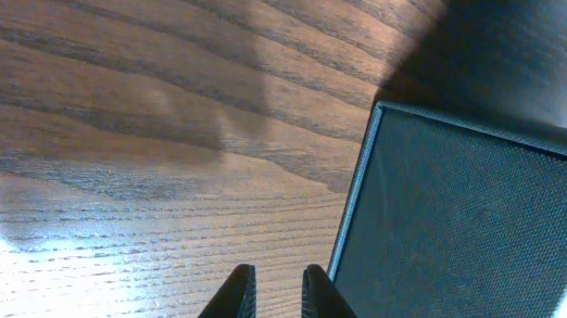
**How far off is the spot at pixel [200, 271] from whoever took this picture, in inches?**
5.1 in

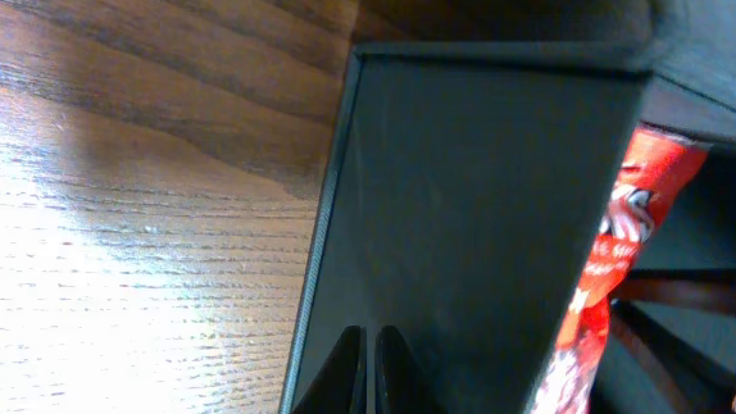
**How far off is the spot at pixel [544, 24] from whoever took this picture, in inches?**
6.0 in

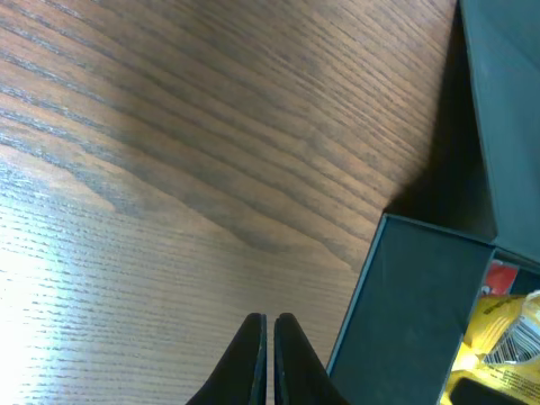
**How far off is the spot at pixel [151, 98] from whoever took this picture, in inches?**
7.0 in

